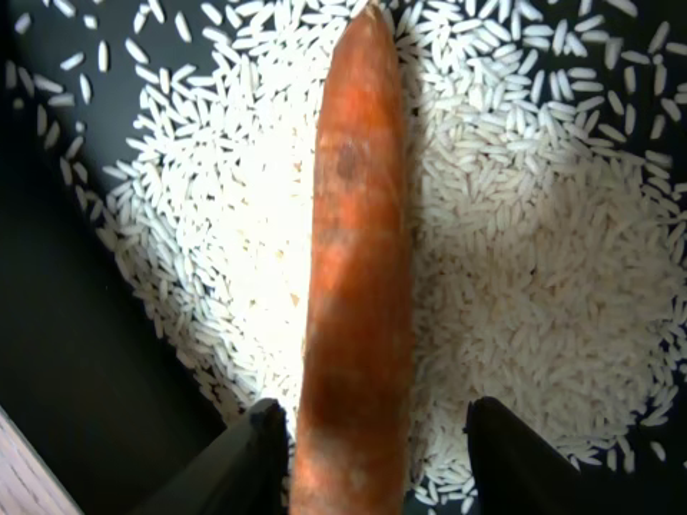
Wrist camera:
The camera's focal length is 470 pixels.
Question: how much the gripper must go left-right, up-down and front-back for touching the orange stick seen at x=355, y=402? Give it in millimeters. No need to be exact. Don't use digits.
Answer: left by three millimetres; up by two millimetres; forward by four millimetres

